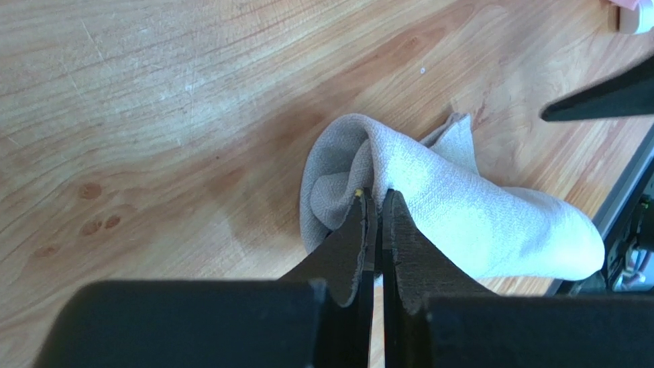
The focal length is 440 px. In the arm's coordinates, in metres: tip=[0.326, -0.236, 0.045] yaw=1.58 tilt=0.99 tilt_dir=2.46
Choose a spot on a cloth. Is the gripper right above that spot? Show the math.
Cloth: at (506, 230)
Spot straight below the gripper: (334, 187)
Error right in the image ≈ 0.073 m
Error up in the image ≈ -0.027 m
Image right, in the arm's axes = (cos(yaw), sin(yaw)) = (cos(1.58), sin(1.58)) = (-0.009, 1.000)
Image up, in the arm's axes = (-sin(yaw), cos(yaw)) = (-1.000, -0.009)
Move = error right · image right + error up · image up = 0.073 · (-0.009, 1.000) + (-0.027) · (-1.000, -0.009) = (0.026, 0.073) m
Goal = tip + move = (0.326, -0.236) + (0.026, 0.073) = (0.352, -0.163) m
Length of the move = √(0.026² + 0.073²) = 0.077 m
Lined up (within 0.02 m)? 0.077 ≥ 0.02, so no
